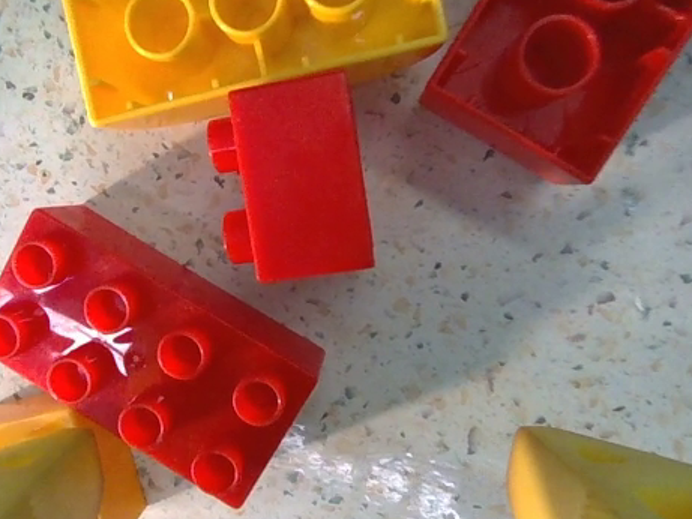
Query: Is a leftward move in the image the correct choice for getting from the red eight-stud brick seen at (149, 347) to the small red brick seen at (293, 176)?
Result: no
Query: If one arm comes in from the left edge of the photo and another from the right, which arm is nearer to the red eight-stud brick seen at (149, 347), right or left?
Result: left
